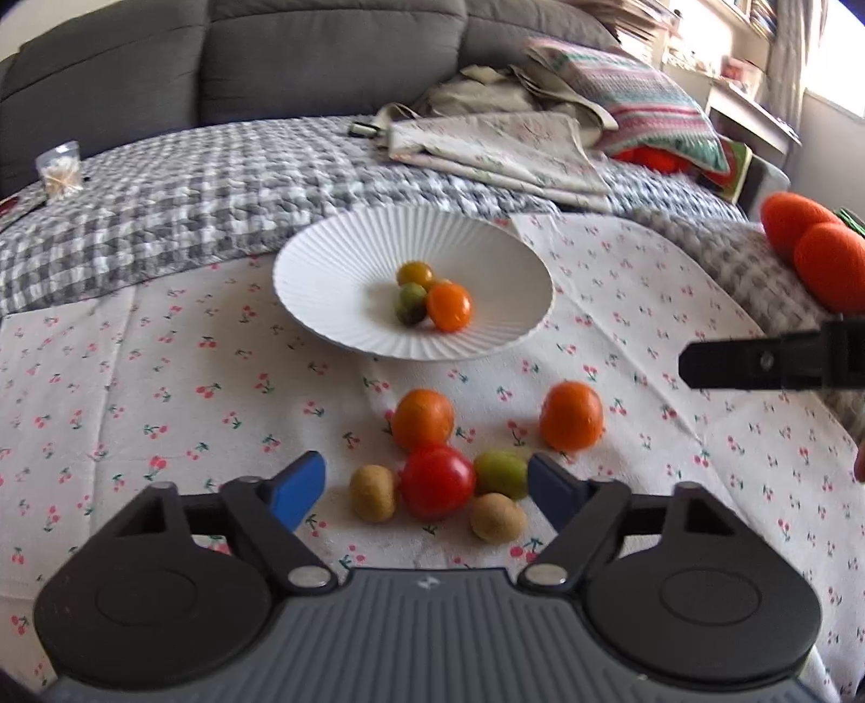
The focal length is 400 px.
Operator: Suppose a person claims the green fruit at pixel (412, 296) is closer to the lens than the red tomato at pixel (437, 484). Is that person wrong or right?
Robot: Wrong
Operator: Which statement about distance from the camera is false: the green fruit at pixel (412, 296) is nearer or the red tomato at pixel (437, 484) is nearer?
Robot: The green fruit is nearer
Operator: Reading the picture downward from its upper edge, which comes last, the green fruit at pixel (412, 296) or the red tomato at pixel (437, 484)?
Robot: The red tomato
